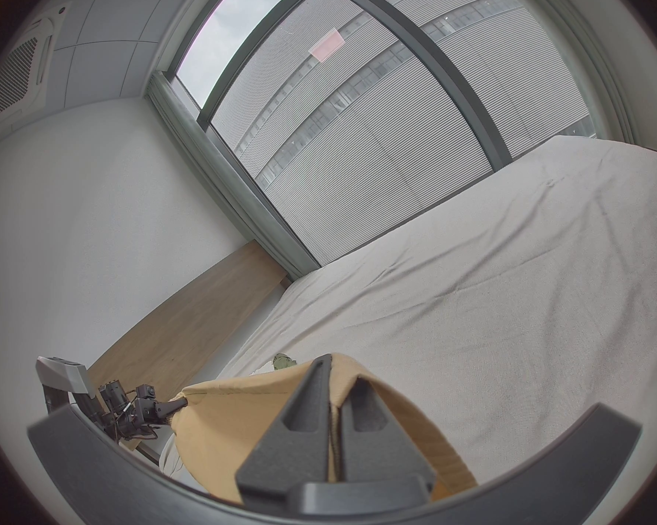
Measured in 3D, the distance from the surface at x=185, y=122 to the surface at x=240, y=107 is 0.5 m.
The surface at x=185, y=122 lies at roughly 1.1 m from the camera.
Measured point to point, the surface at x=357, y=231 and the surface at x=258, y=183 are 0.8 m apart.
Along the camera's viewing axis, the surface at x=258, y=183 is 1.4 m out.
